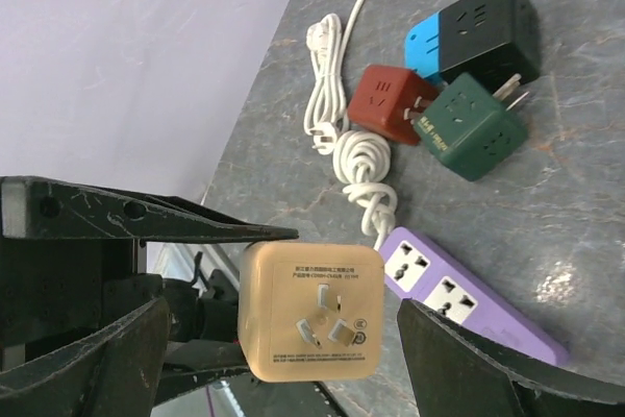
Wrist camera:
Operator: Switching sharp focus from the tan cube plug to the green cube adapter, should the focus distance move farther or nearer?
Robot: farther
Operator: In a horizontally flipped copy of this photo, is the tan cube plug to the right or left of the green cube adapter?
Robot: right
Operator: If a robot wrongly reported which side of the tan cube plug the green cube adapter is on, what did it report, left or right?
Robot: left
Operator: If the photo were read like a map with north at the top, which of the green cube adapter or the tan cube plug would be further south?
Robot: the tan cube plug
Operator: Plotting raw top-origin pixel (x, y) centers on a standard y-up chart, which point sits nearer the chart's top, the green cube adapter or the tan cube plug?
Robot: the tan cube plug
